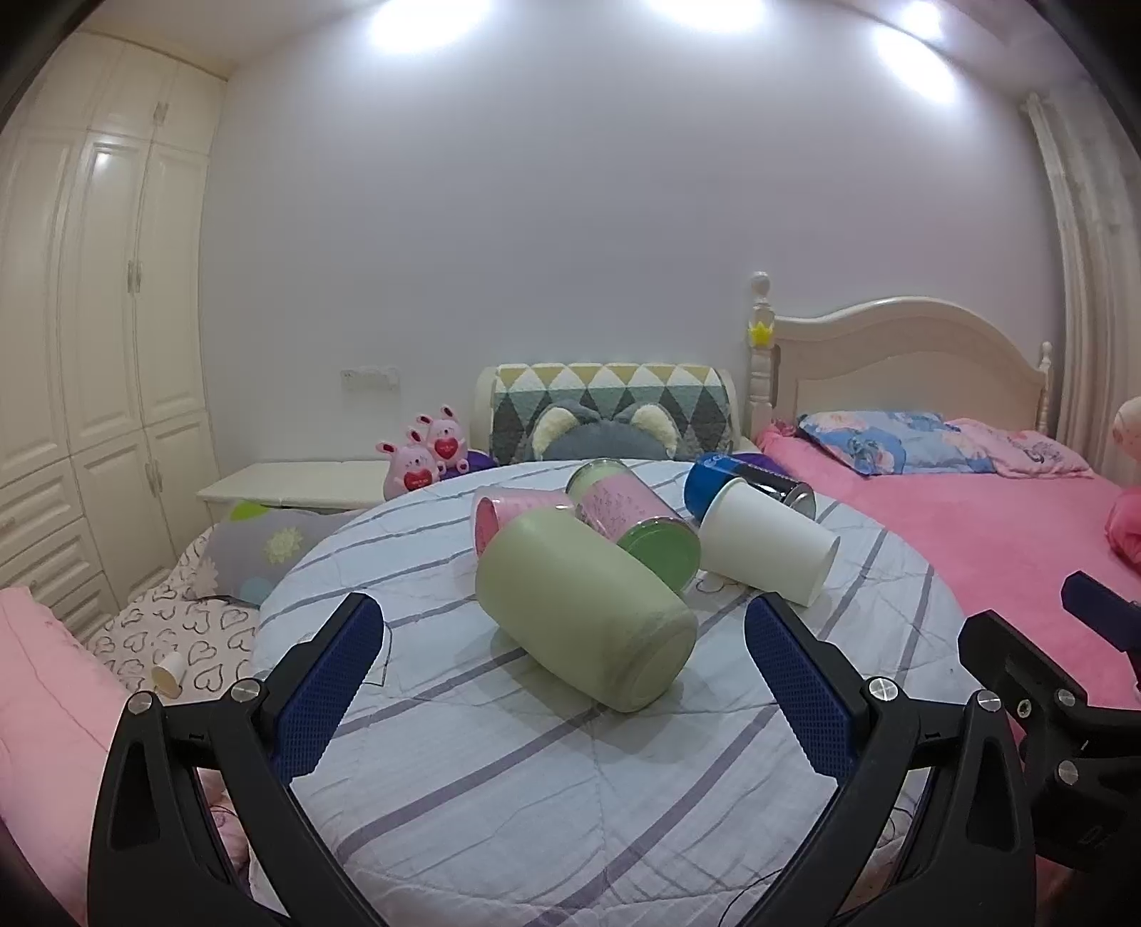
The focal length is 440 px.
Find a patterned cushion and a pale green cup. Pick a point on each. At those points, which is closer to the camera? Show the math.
Patterned cushion: at (614, 407), depth ≈ 116.0 cm
Pale green cup: at (582, 612), depth ≈ 18.7 cm
Comparison: 18.7 < 116.0
Closer to the camera: pale green cup
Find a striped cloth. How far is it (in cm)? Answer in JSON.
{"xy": [500, 771], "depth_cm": 15.3}
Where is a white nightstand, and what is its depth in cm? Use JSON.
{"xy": [300, 485], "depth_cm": 127.6}
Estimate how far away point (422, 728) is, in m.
0.174
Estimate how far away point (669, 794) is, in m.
0.138
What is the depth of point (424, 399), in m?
1.409
